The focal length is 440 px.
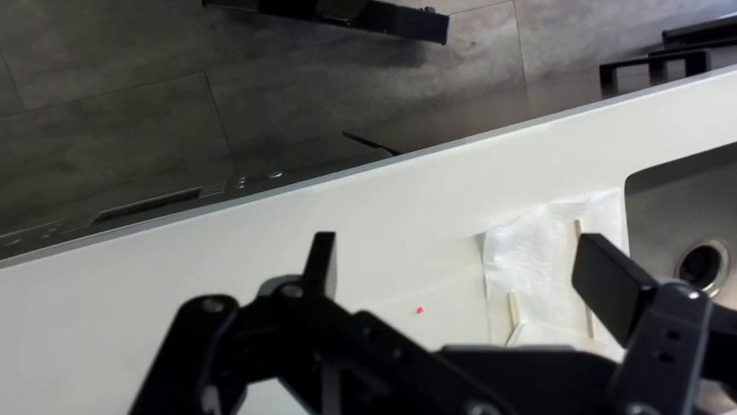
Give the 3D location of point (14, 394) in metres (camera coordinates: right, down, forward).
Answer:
(-0.365, 0.193, 0.459)

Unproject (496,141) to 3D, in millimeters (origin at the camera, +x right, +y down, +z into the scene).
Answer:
(141, -72, 487)

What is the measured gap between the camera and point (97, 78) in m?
1.151

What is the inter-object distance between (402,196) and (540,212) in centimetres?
16.8

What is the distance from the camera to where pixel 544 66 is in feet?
4.492

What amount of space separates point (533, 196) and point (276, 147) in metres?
0.898

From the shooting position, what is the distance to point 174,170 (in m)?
1.231

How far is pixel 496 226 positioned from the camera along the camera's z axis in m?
0.498

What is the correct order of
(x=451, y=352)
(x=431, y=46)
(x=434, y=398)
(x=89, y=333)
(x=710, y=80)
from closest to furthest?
(x=434, y=398) < (x=451, y=352) < (x=89, y=333) < (x=710, y=80) < (x=431, y=46)

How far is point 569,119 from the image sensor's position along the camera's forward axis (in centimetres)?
49.8

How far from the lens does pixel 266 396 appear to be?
491 millimetres

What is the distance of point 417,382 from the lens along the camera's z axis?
76 mm

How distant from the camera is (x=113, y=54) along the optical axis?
1.145 metres

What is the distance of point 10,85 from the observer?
1.119 meters

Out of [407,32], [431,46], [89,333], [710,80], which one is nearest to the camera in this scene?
[89,333]

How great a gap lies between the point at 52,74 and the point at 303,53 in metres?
0.638

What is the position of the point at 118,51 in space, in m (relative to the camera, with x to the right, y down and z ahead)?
(-0.645, -0.402, 1.145)

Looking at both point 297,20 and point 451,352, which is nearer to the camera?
point 451,352

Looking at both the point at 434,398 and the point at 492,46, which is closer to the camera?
the point at 434,398

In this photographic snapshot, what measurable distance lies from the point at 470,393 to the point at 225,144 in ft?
4.127

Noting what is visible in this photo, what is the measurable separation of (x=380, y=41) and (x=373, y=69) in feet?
0.259

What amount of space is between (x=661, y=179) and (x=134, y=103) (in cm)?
119.9

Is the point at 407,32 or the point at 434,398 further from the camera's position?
the point at 407,32
